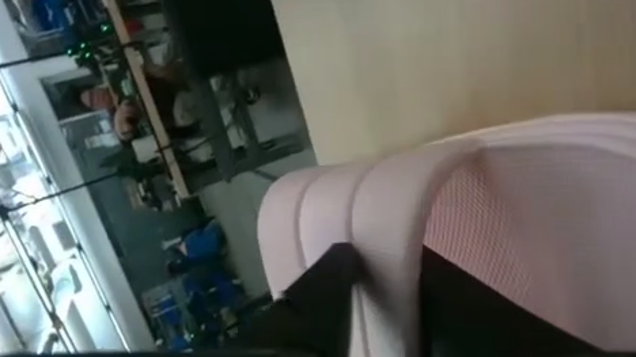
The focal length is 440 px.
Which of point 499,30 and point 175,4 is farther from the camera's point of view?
point 175,4

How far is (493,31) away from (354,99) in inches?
3.48

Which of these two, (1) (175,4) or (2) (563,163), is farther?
(1) (175,4)

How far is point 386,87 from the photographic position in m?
0.174

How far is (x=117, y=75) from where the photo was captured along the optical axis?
9.200 feet

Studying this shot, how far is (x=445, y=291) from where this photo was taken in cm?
7.7

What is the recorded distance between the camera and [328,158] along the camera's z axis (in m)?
0.247

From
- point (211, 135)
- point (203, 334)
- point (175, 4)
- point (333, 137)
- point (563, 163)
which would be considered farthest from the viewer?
point (203, 334)

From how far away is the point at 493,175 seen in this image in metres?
0.112

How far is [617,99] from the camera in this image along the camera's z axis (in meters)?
0.093

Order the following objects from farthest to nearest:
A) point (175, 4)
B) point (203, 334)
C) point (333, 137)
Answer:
1. point (203, 334)
2. point (175, 4)
3. point (333, 137)

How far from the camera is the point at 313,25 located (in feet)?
0.686

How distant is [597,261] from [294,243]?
0.080 m

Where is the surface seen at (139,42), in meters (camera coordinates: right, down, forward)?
(-1.050, -0.801, 2.646)

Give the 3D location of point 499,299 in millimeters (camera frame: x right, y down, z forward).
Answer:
(31, 21, 73)

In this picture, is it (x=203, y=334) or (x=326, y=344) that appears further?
(x=203, y=334)

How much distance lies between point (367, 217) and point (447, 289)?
2.9 cm

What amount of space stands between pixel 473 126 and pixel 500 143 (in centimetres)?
3.0

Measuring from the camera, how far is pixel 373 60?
0.575ft

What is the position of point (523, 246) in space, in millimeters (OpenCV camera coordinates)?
(54, 18, 113)

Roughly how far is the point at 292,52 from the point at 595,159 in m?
0.176

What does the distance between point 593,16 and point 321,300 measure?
0.272 feet

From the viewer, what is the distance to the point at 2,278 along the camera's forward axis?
4.124 m
